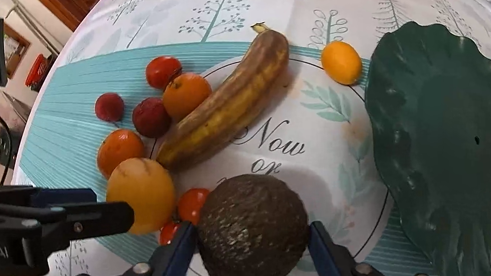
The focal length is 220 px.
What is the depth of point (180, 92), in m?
0.151
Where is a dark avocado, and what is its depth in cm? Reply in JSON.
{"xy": [251, 236], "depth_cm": 9.4}
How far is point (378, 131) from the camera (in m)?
0.121
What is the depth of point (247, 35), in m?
0.193
